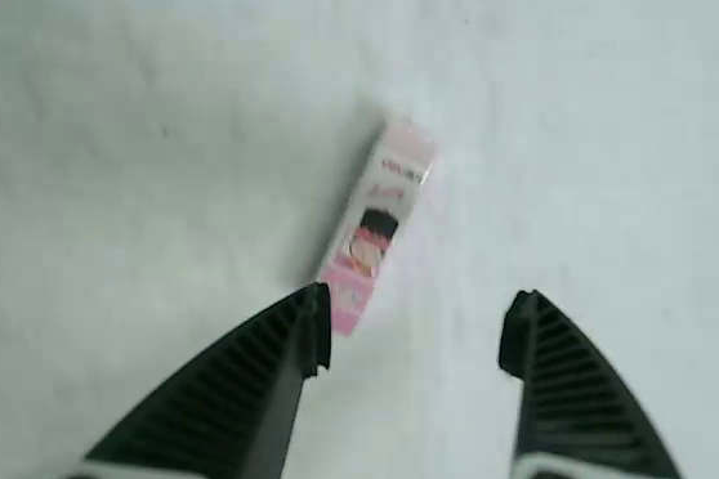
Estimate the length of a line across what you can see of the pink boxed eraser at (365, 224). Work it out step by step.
Real size ≈ 1.5 cm
Edge pixels: (345, 215), (395, 238)
Size in the image = √((395 − 345)² + (238 − 215)²) = 55 px
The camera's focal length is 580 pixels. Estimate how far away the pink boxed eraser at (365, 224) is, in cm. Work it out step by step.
Distance from the camera = focal length × real size ÷ size in the image = 580 × 1.5 ÷ 55 = 15.8 cm
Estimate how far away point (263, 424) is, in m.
0.09
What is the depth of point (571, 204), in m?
0.17
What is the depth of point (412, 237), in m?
0.17
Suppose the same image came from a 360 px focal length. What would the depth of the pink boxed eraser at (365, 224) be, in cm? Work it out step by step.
Distance from the camera = focal length × real size ÷ size in the image = 360 × 1.5 ÷ 55 = 9.8 cm
